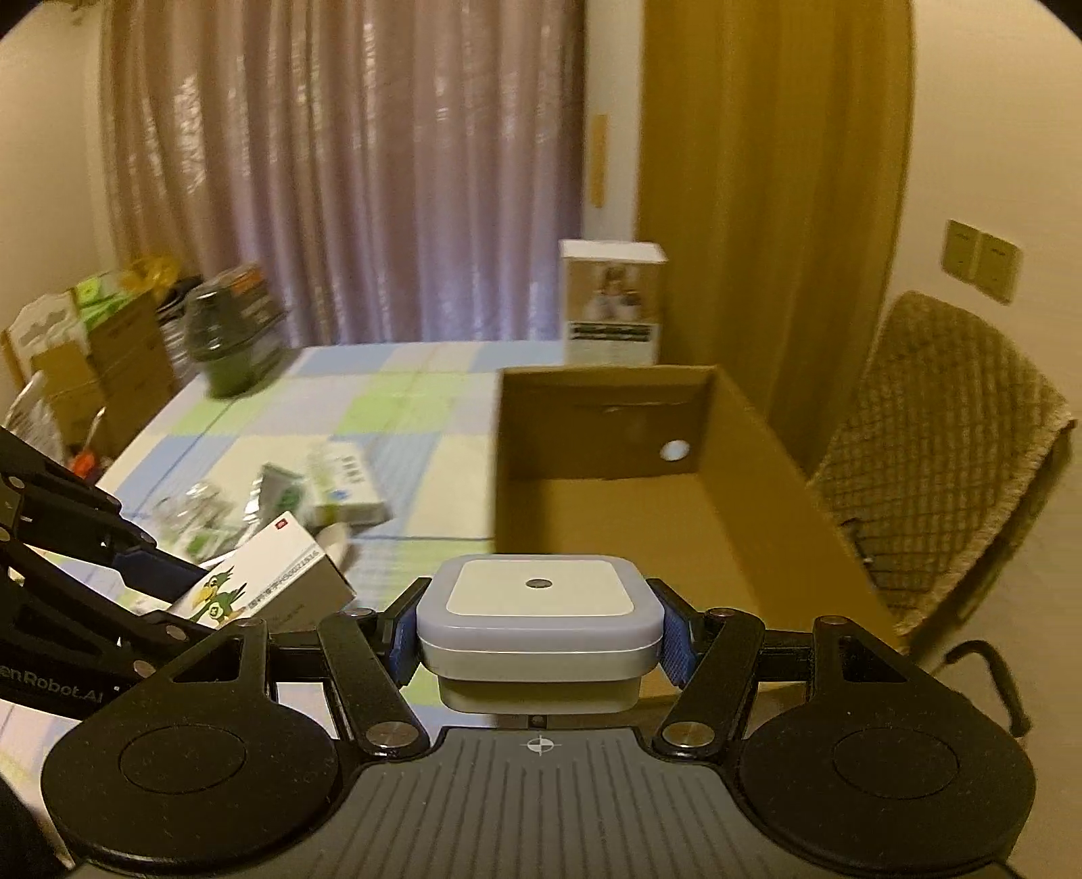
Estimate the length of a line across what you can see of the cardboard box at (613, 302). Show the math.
Real size ≈ 12.8 cm
Edges: (562, 301), (660, 303)
Size in the image = √((660 - 562)² + (303 - 301)²) = 98 px
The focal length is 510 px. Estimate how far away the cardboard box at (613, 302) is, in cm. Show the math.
Depth = focal length · real size / size in the image = 510 · 12.8 / 98 = 66.6 cm
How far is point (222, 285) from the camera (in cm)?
60.9
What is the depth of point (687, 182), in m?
0.663
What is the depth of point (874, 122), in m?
0.563
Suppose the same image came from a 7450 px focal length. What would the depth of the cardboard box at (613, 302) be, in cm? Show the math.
Depth = focal length · real size / size in the image = 7450 · 12.8 / 98 = 973.1 cm
